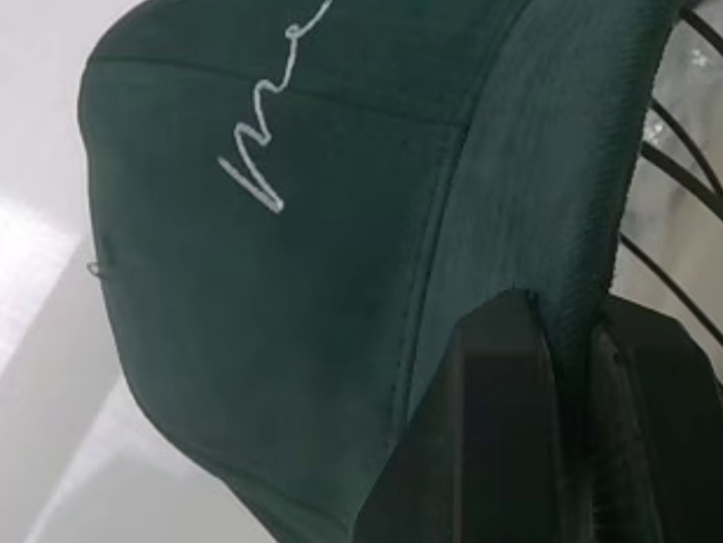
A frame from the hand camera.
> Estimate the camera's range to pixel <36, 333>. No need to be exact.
69 cm or so.
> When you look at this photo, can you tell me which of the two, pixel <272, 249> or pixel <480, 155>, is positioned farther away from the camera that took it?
Farther: pixel <272, 249>
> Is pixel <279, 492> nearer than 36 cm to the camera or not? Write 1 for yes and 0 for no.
1
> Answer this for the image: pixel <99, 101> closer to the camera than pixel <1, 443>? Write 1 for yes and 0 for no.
1
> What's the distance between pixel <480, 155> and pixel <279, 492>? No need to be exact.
The distance is about 9 cm.
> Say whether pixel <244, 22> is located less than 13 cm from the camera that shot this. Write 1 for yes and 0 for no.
0
